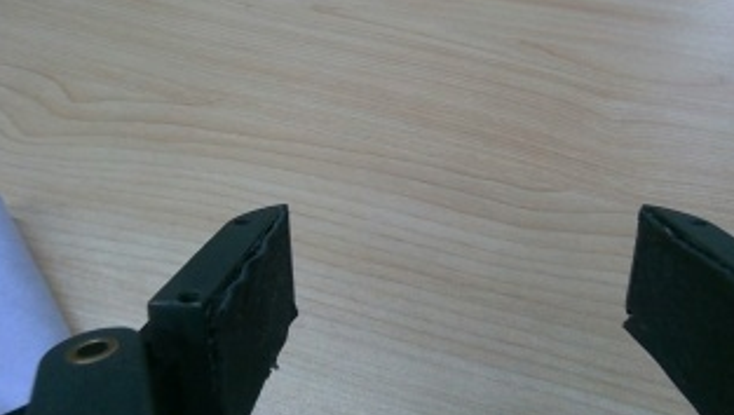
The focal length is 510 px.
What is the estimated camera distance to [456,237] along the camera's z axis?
17.7 centimetres

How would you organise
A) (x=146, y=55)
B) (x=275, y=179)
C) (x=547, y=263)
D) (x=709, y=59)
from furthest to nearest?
(x=146, y=55) → (x=709, y=59) → (x=275, y=179) → (x=547, y=263)

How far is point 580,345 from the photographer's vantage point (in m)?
0.15

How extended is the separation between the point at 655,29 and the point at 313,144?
0.608 ft

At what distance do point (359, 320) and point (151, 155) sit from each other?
117 millimetres

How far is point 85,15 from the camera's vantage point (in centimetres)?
29.4

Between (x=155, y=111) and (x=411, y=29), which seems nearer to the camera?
(x=155, y=111)

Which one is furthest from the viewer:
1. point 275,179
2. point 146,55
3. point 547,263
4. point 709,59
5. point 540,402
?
point 146,55

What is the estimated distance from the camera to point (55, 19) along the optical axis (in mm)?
292

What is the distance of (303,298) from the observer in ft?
0.55

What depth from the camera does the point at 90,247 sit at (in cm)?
18.9

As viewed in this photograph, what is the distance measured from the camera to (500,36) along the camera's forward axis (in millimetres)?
252

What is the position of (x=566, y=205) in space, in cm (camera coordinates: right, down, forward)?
(7.4, -0.1, 18.2)

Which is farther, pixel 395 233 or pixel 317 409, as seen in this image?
pixel 395 233

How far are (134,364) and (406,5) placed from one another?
9.98 inches

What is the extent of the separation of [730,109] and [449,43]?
5.17 inches

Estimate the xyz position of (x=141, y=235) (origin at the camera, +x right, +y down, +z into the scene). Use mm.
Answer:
(-80, 10, 190)

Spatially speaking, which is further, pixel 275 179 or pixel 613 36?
pixel 613 36

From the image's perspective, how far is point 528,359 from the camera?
0.15m

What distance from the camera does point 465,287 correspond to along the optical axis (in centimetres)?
16.4

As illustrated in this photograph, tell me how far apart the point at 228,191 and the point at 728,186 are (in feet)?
0.62

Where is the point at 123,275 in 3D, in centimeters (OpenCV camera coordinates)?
(-8.1, 2.3, 18.0)

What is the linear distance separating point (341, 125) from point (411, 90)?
38 millimetres
